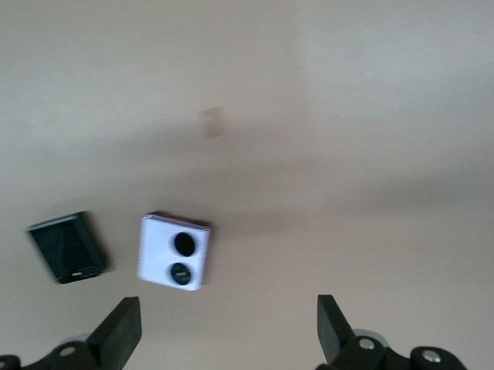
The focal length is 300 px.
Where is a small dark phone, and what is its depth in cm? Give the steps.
Location: (66, 247)
Opposite edges: (54, 219), (85, 278)
Size in the image = √((85 - 54)² + (278 - 219)²) = 67 px
Real size ≈ 8.4 cm
Distance = focal length · real size / size in the image = 300 · 8.4 / 67 = 37.6 cm
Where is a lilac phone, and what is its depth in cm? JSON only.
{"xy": [174, 251], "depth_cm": 34.9}
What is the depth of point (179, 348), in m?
0.41
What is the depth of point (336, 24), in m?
0.27
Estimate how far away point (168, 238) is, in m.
0.34
